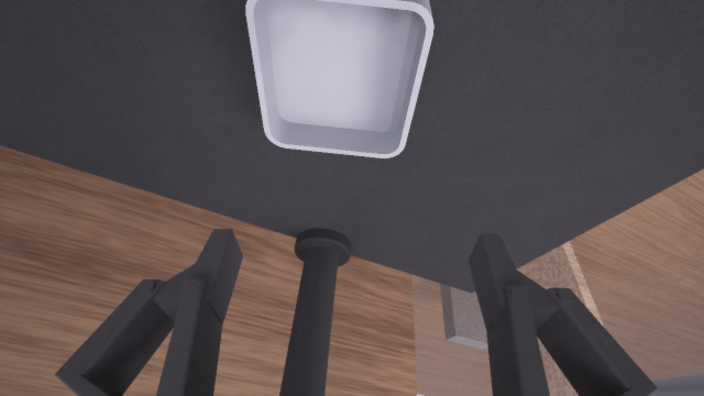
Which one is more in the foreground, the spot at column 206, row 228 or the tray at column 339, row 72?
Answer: The tray at column 339, row 72.
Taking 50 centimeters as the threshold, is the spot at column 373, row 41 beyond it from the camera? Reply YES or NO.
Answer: NO.
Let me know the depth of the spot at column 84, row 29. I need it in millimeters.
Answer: 305 millimeters.
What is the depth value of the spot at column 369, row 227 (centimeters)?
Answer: 50.2 centimeters.
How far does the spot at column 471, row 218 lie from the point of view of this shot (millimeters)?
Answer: 469 millimeters.
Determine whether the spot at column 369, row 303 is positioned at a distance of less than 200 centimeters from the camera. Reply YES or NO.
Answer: YES.
